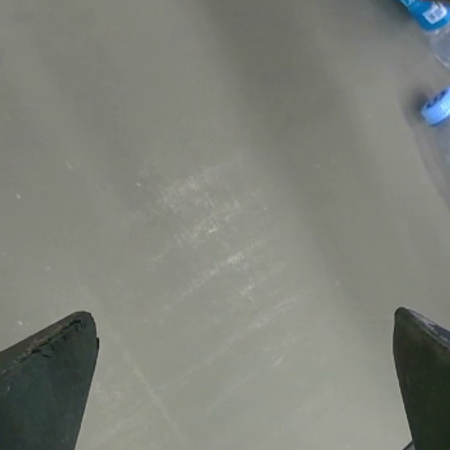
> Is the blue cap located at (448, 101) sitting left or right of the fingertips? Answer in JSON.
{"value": "right"}
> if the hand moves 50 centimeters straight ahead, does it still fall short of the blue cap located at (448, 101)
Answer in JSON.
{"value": false}
